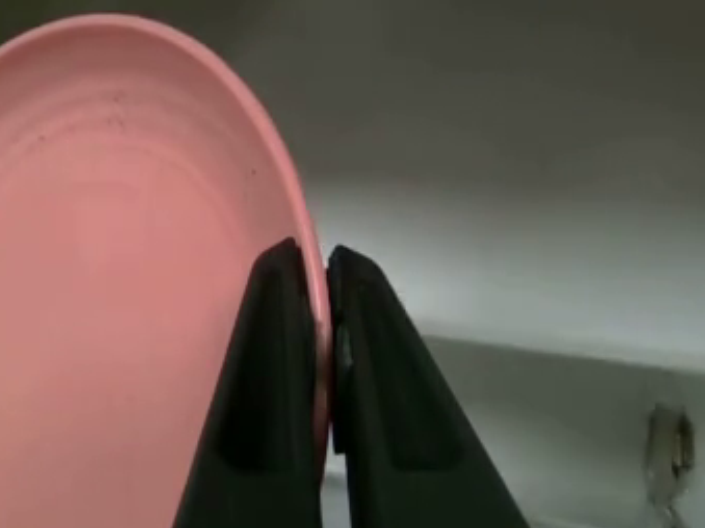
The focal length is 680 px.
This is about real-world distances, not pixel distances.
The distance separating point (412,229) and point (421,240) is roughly 0.7 centimeters.
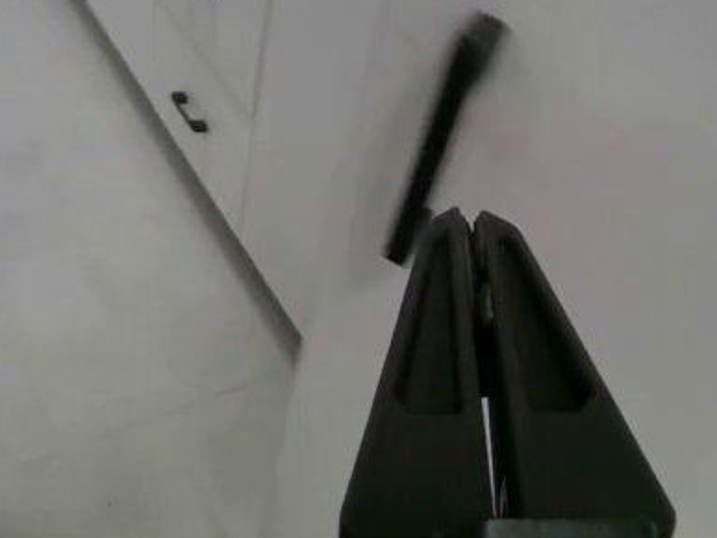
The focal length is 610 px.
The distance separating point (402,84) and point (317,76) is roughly 15.8 centimeters.
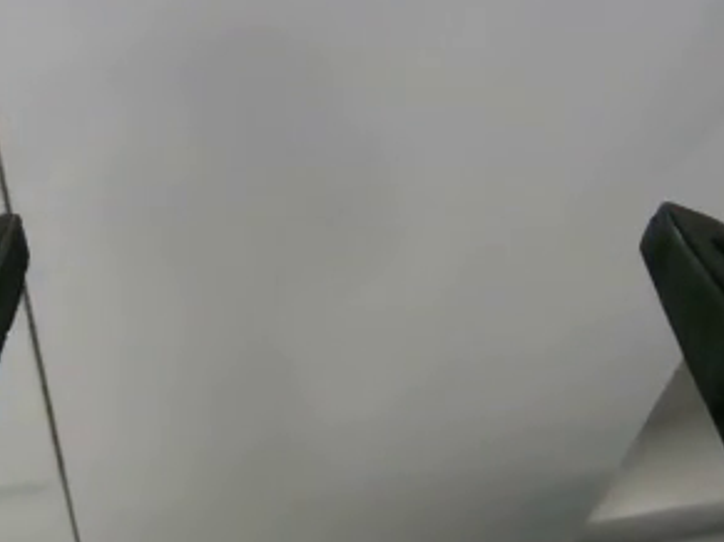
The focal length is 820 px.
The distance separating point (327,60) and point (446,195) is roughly 9.3 centimeters.
